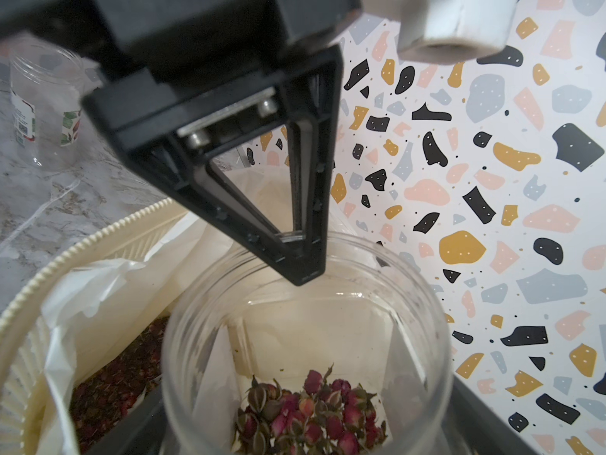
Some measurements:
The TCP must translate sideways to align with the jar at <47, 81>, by 322mm left.
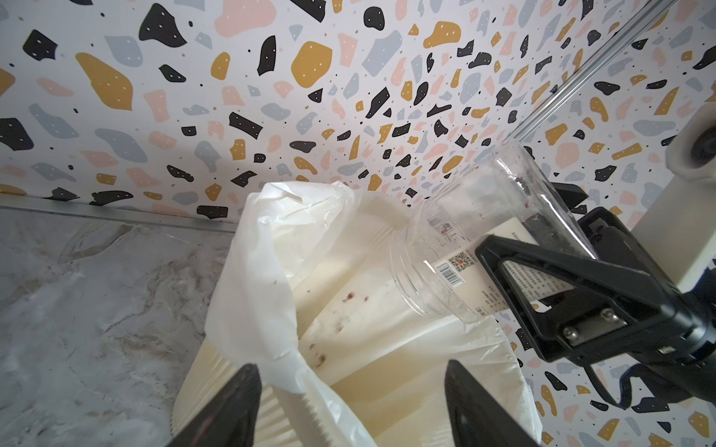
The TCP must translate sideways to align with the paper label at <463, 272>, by 66mm right.
